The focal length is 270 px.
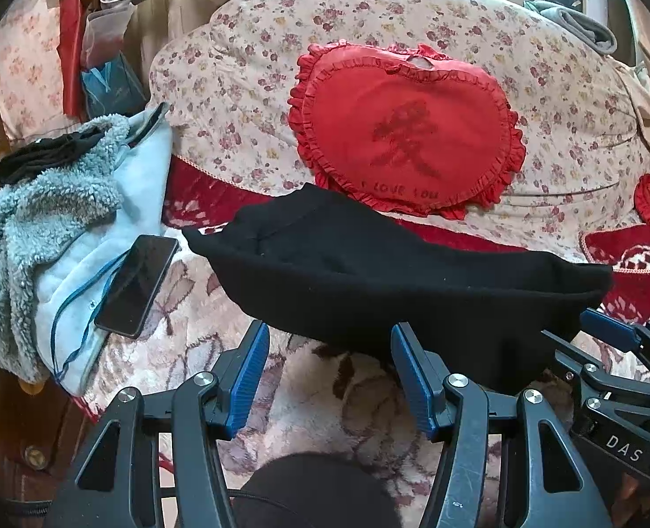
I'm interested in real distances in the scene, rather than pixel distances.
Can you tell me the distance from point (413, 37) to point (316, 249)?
51.0 centimetres

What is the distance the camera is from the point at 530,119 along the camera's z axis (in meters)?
0.427

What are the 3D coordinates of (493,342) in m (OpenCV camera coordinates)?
(0.128, 0.060, 0.172)

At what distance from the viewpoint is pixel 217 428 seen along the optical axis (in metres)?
0.064

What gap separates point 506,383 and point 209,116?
0.740m

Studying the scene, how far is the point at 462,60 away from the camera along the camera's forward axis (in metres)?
0.404

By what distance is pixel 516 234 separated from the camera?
0.444m

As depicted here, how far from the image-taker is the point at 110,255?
0.972ft

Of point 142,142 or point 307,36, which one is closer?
point 142,142

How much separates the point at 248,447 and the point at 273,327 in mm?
118

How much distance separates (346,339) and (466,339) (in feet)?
0.310

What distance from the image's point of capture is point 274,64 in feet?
1.669

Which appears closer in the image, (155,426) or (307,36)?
(155,426)

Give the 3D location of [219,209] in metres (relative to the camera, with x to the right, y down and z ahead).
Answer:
(-0.177, -0.091, 0.426)

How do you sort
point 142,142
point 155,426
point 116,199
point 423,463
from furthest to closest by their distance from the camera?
point 142,142
point 116,199
point 423,463
point 155,426

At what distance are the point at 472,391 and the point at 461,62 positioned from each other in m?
0.491

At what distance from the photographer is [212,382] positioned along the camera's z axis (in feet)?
0.247

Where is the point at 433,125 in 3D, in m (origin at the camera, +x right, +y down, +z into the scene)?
(0.172, -0.221, 0.368)

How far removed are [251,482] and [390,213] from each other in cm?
44.0

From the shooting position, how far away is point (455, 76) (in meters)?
0.317

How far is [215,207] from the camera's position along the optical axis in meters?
0.431

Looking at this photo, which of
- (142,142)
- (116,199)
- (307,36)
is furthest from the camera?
(307,36)

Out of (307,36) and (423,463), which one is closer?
(423,463)
